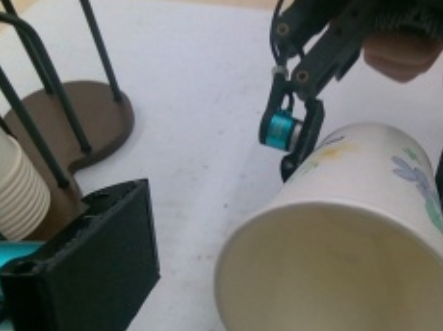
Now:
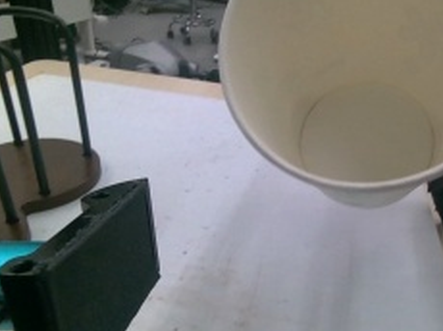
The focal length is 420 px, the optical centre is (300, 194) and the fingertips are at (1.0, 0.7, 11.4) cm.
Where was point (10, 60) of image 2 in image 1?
[21, 26]
